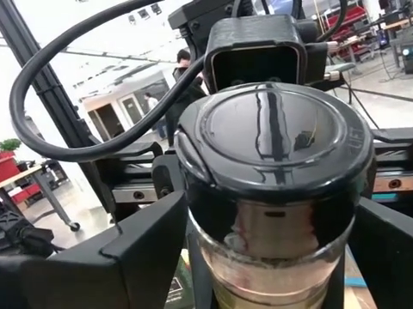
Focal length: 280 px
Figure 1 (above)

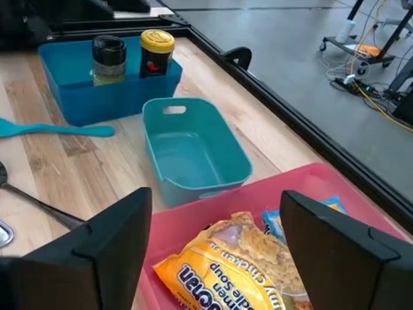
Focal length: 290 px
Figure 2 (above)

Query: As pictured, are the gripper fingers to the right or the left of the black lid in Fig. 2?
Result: right
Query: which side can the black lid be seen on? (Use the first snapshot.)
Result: right
